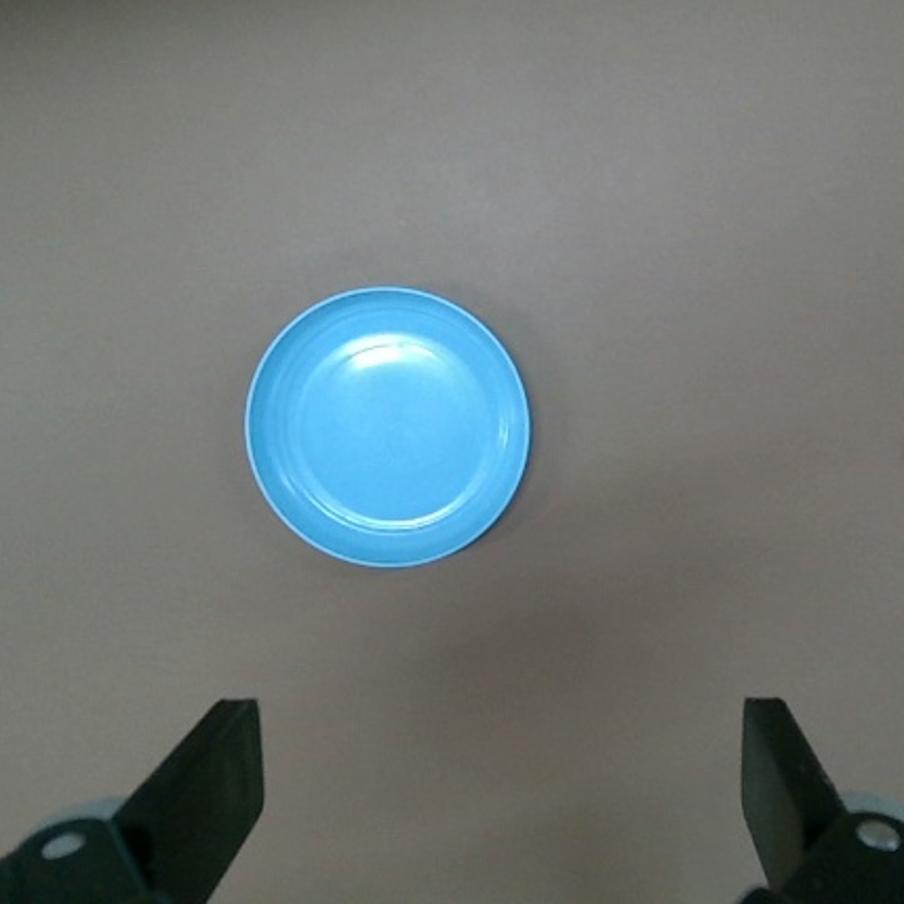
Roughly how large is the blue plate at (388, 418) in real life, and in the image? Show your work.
Actual size ≈ 19.6 cm
Edges: (247, 426), (527, 426)
Size in the image = 527 - 247 = 280 px
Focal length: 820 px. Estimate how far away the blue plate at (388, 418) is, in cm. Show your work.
Distance = focal length * actual size / size in the image = 820 * 19.6 / 280 = 57.4 cm
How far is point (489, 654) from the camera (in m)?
0.615
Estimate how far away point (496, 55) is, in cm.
57.6
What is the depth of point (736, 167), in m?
0.589
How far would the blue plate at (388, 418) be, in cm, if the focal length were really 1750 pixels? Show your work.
Distance = focal length * actual size / size in the image = 1750 * 19.6 / 280 = 122.5 cm
